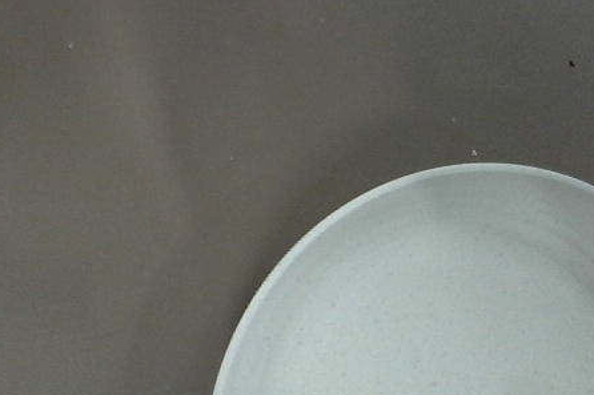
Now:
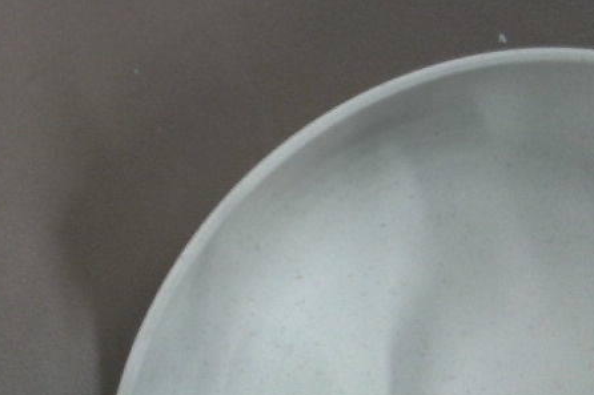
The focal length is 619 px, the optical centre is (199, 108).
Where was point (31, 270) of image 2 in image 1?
[154, 288]
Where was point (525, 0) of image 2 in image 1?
[489, 127]
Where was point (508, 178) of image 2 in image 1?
[475, 247]
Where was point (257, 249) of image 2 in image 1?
[309, 282]
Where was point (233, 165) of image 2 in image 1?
[293, 226]
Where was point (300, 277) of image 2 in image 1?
[335, 305]
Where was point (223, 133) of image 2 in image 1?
[287, 203]
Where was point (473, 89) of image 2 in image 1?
[453, 185]
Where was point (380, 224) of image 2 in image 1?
[389, 272]
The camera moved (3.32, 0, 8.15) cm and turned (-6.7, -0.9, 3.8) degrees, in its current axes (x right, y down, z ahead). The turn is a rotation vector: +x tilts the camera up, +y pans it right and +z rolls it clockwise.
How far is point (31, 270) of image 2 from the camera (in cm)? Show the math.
Match in image 1: (154, 288)
Lens distortion: small
Corrected for the turn = (154, 288) rotated by (6.7, 0.9, -3.8) degrees = (174, 214)
Shift in x = 174 − 31 = 143 px
Pixels from centre = 174 − 199 = -25 px
Depth = (focal length × move right − pixels from centre × move ahead) ÷ shift = (619 × 3.32 − (-25) × 8.15) ÷ 143 = (2055.08 − (-203.75)) ÷ 143 = 2258.83 ÷ 143 = 15.8 cm
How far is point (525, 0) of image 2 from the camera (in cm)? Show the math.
Match in image 1: (489, 127)
Lens distortion: small
Corrected for the turn = (489, 127) rotated by (6.7, 0.9, -3.8) degrees = (501, 35)
Shift in y = 35 − 0 = 35 px
Pixels from centre = 35 − 108 = -73 px
Depth = (focal length × move down − pixels from centre × move ahead) ÷ shift = (619 × 0 − (-73) × 8.15) ÷ 35 = (0 − (-594.95)) ÷ 35 = 594.95 ÷ 35 = 17.0 cm
